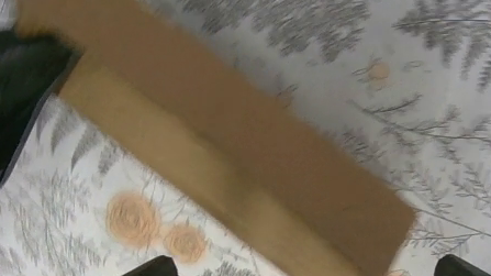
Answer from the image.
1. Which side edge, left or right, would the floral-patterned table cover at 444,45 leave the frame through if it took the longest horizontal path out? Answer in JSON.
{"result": "left"}
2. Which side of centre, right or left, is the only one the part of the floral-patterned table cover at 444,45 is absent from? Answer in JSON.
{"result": "left"}
